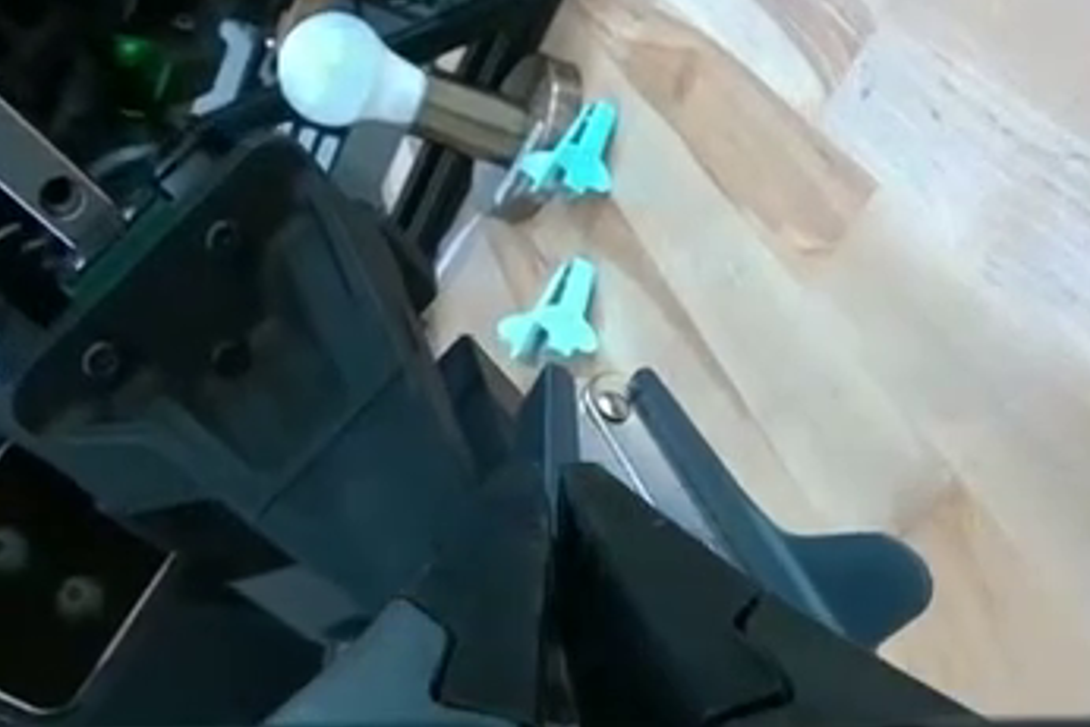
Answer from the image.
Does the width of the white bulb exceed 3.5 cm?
yes
